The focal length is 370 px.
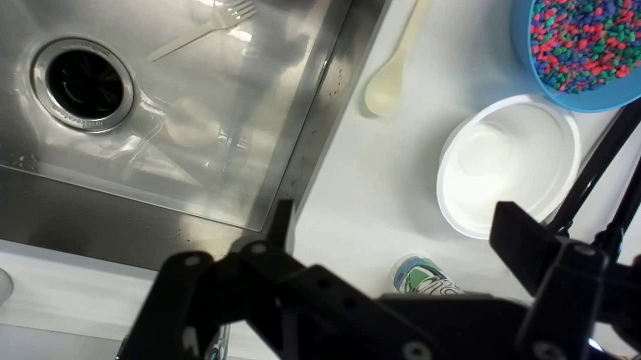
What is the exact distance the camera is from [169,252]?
464 millimetres

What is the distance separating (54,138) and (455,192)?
1.701ft

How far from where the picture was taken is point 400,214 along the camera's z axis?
1.397ft

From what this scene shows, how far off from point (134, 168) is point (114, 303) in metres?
0.196

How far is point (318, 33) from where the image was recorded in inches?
19.48

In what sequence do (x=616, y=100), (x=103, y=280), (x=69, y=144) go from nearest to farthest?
(x=616, y=100)
(x=103, y=280)
(x=69, y=144)

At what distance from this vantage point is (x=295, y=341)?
0.100 meters

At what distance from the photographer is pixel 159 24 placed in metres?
0.454

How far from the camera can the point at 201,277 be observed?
10.0 cm

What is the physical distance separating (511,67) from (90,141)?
52.5cm

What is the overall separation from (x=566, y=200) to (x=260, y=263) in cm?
45.8

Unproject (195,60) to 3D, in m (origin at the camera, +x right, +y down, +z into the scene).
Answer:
(-0.167, -0.158, 0.479)

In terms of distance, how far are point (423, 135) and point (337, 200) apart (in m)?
0.116

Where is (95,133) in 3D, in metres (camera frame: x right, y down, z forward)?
(-0.307, -0.065, 0.495)

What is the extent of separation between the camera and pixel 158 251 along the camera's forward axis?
458mm

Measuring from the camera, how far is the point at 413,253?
17.82 inches

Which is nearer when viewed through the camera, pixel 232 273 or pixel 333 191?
pixel 232 273

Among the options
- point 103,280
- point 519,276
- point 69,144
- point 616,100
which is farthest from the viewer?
point 69,144

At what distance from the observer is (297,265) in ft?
0.351

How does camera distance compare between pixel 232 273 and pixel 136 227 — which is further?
pixel 136 227

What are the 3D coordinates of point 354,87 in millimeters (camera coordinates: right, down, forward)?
(30, -92, 359)

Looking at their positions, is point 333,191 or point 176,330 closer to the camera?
point 176,330

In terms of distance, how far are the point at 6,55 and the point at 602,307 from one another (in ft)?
1.979
